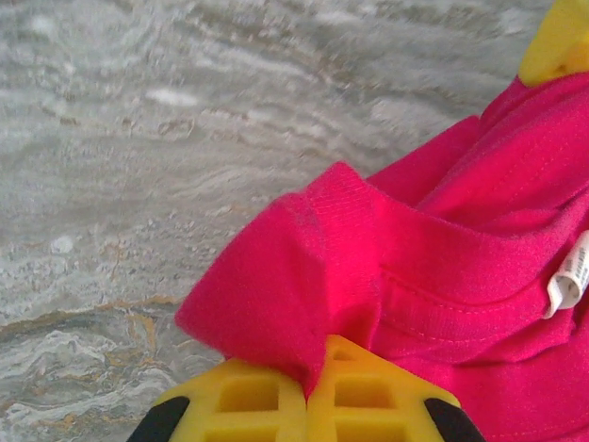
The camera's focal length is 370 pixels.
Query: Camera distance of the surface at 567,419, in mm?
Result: ~102 millimeters
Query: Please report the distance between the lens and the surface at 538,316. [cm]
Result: ~9.6 centimeters
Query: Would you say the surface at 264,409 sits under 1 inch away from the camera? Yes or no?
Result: No
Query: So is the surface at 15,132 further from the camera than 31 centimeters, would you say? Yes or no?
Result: No
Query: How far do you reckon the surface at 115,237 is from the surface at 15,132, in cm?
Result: ~9.4 centimeters
